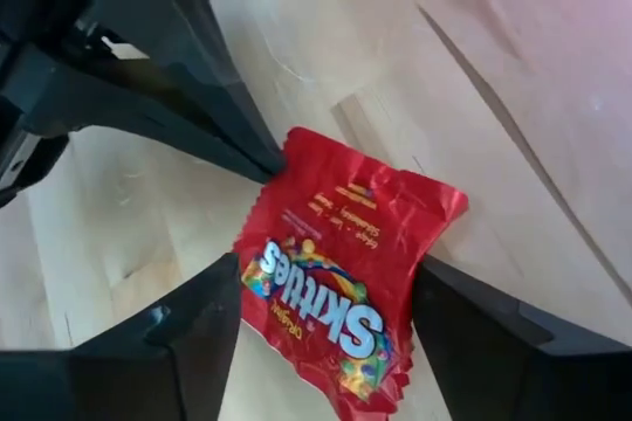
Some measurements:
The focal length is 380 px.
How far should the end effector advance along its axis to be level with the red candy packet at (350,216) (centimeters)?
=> Approximately 1.6 cm.
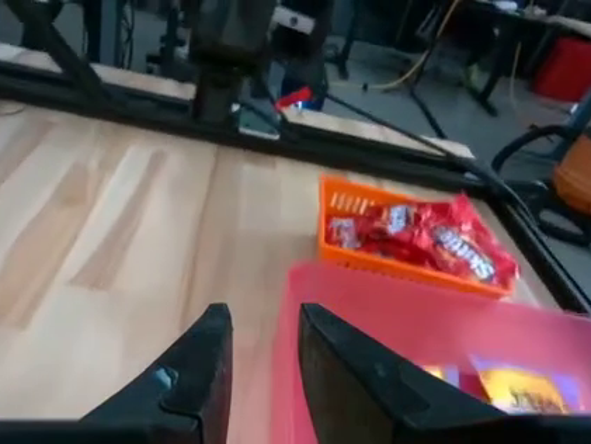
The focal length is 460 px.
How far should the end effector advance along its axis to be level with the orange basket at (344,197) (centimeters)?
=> Approximately 31.2 cm.
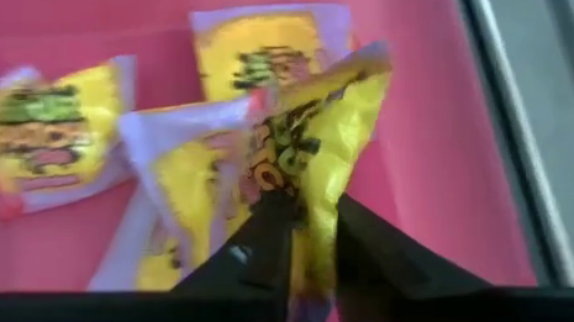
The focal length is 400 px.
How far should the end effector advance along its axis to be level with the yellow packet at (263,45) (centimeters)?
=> Approximately 10.6 cm.
